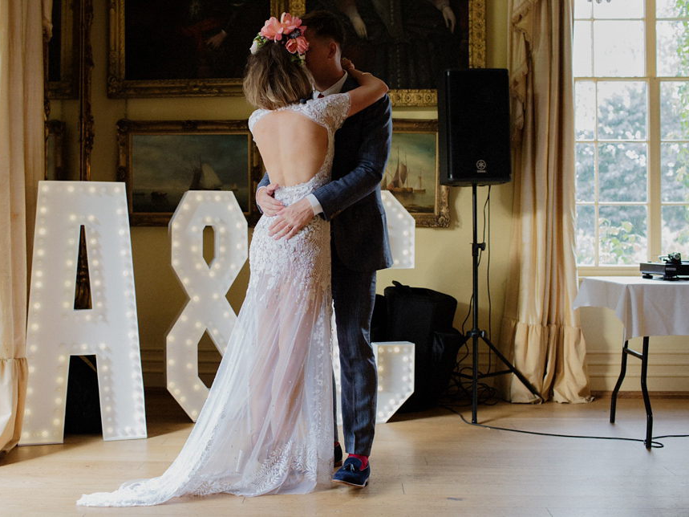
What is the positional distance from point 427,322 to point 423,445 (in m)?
0.82

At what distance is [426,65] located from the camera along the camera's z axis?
3.67 meters

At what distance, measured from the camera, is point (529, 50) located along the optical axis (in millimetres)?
3596

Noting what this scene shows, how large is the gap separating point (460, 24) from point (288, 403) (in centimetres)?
280

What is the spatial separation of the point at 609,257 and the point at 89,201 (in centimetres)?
318

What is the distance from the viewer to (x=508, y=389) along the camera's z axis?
11.6 ft

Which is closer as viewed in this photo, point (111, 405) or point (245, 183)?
point (111, 405)

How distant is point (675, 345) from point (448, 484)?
239 centimetres

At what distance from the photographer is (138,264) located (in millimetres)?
3691

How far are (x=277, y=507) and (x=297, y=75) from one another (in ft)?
4.60

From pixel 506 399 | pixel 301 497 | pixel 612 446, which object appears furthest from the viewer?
pixel 506 399

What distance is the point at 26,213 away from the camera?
2.66 m

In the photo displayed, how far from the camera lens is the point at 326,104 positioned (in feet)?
6.21

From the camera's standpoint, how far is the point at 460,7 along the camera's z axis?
3667mm

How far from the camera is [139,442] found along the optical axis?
2572mm

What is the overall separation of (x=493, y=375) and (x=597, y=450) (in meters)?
0.82

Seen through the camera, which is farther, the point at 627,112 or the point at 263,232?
the point at 627,112

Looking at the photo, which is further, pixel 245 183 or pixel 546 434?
pixel 245 183

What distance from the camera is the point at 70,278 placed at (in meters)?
2.62

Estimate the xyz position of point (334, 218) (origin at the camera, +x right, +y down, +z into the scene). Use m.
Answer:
(-0.03, -0.14, 2.03)

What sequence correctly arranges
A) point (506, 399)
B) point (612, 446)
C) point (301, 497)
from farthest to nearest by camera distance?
point (506, 399) → point (612, 446) → point (301, 497)

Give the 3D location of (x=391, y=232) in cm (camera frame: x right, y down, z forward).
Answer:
(26, -14, 312)

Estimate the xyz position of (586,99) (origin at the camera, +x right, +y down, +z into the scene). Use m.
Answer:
(1.61, -1.06, 3.86)
